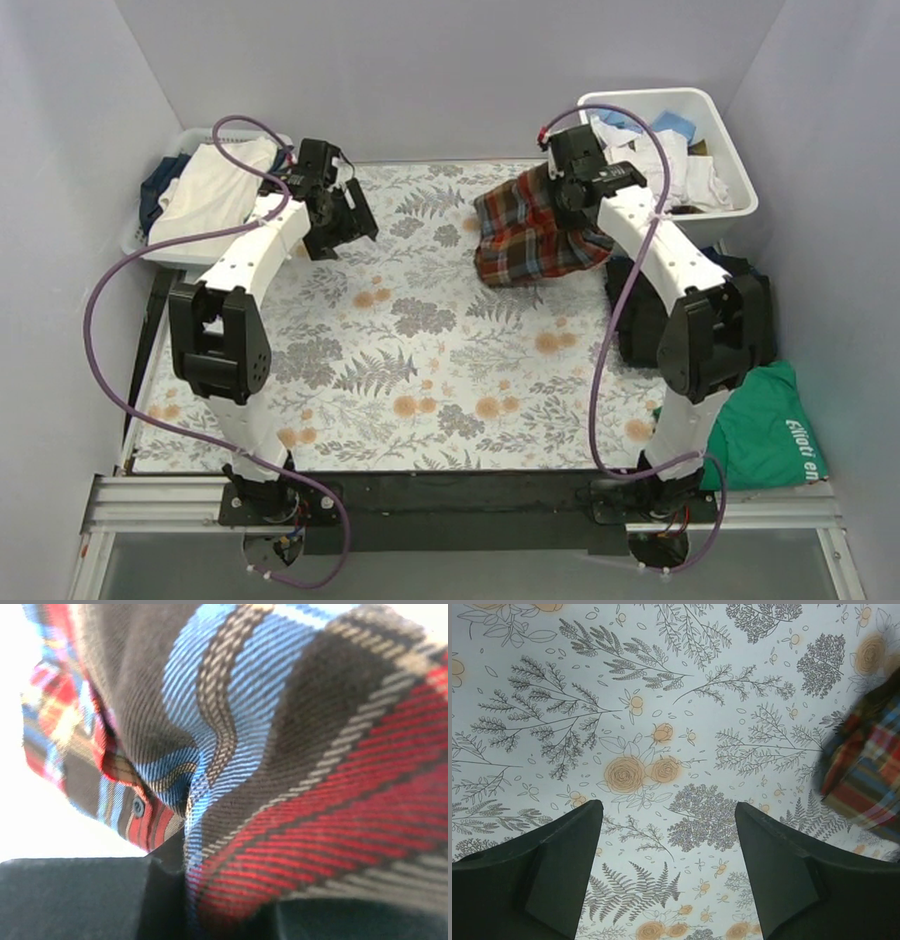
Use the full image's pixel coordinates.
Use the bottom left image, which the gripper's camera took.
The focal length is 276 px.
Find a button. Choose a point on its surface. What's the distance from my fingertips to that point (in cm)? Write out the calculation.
Where the fingertips would meet: pixel (221, 810), depth ≈ 14.9 cm
Button: pixel (138, 807), depth ≈ 17.7 cm
Ahead = object depth − fingertip depth = 17.7 − 14.9 = 2.8 cm
Right of the fingertips ≈ -5.4 cm
Down from the fingertips ≈ 0.2 cm
Distance = √(ahead² + right² + down²) = √(2.8² + (-5.4)² + 0.2²) = 6.1 cm
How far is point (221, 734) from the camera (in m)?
0.070
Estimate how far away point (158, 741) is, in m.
0.086
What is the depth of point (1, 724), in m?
0.256
